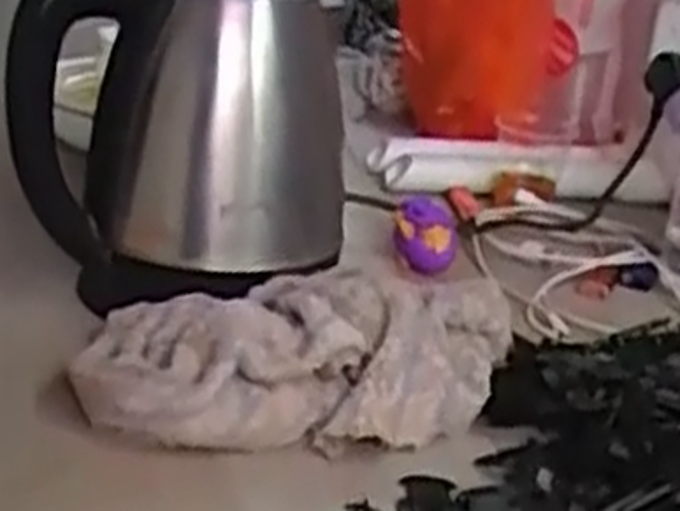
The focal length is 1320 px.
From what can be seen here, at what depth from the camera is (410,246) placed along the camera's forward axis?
908 mm

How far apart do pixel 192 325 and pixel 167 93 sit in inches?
6.84

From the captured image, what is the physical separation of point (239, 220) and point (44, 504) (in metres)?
0.22

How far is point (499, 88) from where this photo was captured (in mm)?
1207

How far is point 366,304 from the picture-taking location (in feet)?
2.27

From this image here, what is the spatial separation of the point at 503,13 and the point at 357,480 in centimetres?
64.4

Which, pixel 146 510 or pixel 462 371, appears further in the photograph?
pixel 462 371

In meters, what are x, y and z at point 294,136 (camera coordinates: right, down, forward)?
(-0.028, -0.073, 0.799)

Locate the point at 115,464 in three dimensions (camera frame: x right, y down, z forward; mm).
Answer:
(-105, 98, 616)

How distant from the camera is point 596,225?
1011 mm

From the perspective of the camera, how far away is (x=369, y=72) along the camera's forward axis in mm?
1325

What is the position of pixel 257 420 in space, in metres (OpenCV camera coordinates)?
(-0.040, 0.080, 0.637)

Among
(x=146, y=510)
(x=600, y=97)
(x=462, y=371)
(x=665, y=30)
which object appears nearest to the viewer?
(x=146, y=510)

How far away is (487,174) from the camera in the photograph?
1070mm

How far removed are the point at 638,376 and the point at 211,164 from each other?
0.28 meters

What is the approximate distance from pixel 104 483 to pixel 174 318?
0.349 feet

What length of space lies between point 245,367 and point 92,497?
0.320ft

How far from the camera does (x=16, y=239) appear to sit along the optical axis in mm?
824

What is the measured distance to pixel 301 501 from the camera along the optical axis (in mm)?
599

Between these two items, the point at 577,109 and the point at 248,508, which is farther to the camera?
the point at 577,109

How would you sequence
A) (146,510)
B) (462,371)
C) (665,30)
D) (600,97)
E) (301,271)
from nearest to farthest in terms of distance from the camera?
1. (146,510)
2. (462,371)
3. (301,271)
4. (665,30)
5. (600,97)

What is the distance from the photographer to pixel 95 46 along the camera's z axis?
100.8cm
